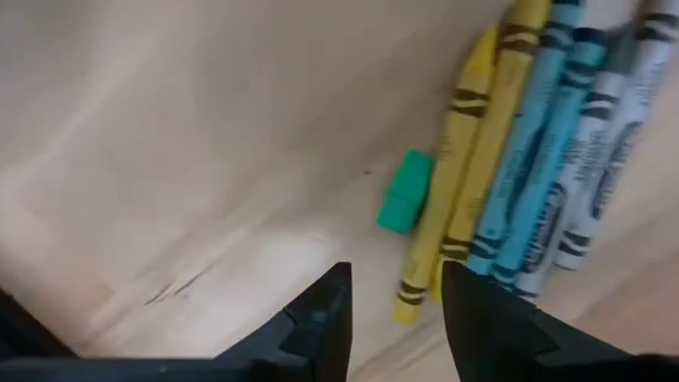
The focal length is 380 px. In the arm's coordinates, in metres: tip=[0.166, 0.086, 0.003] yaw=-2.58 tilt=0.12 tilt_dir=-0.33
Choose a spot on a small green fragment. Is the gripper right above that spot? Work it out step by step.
Small green fragment: pixel (406, 205)
Going straight down, the gripper lands at: (400, 267)
Error right in the image ≈ 0.001 m
Error up in the image ≈ 0.021 m
Image right, in the arm's axes = (cos(yaw), sin(yaw)) = (cos(-2.58), sin(-2.58)) = (-0.846, -0.533)
Image up, in the arm's axes = (-sin(yaw), cos(yaw)) = (0.533, -0.846)
Move = error right * image right + error up * image up = 0.001 * (-0.846, -0.533) + 0.021 * (0.533, -0.846) = (0.010, -0.018) m
Goal = tip + move = (0.166, 0.086) + (0.010, -0.018) = (0.176, 0.068) m
Distance to move = sqrt(0.010^2 + (-0.018)^2) = 0.021 m
Lined up (within 0.02 m)? 0.021 >= 0.02, so no
